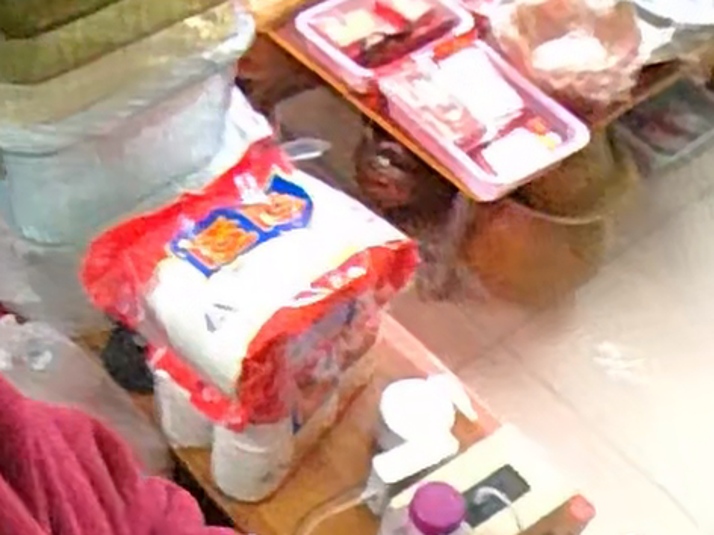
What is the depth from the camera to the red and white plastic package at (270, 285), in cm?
93.9
